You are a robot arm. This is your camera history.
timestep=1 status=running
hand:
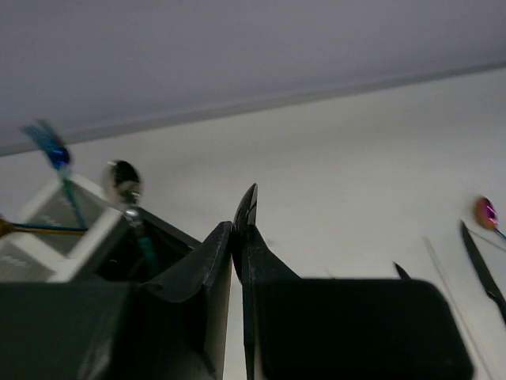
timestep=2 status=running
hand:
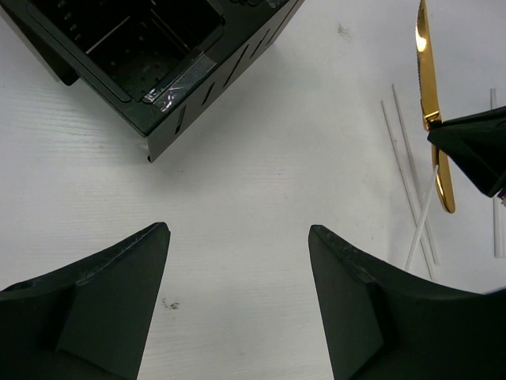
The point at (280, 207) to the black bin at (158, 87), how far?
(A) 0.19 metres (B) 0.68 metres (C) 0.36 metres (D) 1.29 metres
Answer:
A
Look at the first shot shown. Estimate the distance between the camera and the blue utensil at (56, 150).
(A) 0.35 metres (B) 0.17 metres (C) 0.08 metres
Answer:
A
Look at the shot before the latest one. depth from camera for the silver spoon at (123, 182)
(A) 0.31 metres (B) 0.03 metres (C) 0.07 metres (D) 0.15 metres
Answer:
A
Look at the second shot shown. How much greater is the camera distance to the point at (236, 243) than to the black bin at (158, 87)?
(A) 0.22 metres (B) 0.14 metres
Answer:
B
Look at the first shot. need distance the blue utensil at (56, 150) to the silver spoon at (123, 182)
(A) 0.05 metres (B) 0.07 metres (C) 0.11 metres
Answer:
C
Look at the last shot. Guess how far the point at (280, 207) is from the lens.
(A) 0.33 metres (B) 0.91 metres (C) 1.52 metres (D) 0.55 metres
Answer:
A
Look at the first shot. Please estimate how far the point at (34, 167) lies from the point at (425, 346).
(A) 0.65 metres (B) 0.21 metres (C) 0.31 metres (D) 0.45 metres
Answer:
A
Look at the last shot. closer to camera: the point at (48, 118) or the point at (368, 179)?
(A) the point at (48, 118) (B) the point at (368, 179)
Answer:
A
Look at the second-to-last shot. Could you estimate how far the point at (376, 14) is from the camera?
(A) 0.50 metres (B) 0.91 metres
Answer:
A
